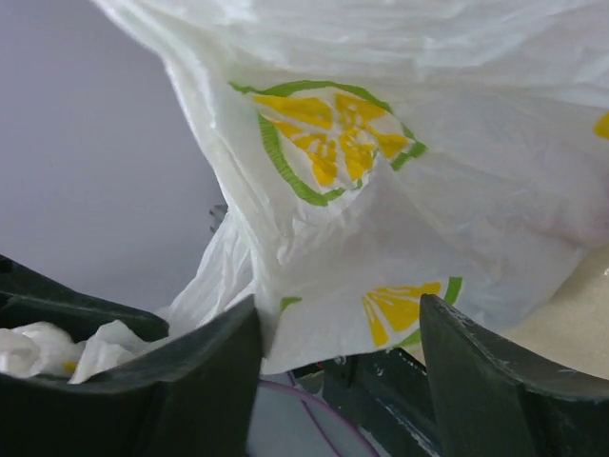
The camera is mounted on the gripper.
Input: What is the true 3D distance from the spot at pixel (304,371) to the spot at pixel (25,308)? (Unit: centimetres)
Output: 37.4 cm
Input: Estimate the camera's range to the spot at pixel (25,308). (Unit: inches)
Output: 7.6 in
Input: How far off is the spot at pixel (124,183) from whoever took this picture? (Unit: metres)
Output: 0.625 m
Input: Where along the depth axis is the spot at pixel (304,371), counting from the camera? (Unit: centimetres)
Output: 51.5 cm
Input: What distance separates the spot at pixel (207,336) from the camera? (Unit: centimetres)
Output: 10.1 cm
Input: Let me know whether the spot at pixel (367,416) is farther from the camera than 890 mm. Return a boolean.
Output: false
